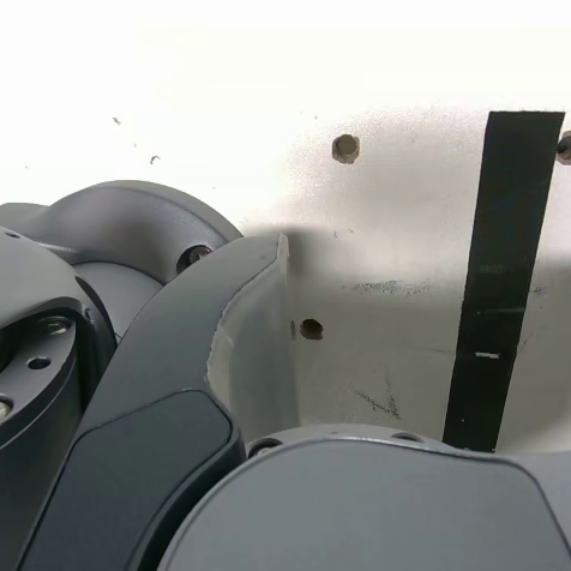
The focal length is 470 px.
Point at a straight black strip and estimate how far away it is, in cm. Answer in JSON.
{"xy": [503, 284], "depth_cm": 15.3}
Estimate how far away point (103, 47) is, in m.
0.15
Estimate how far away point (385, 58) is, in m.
0.13
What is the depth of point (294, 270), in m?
0.17
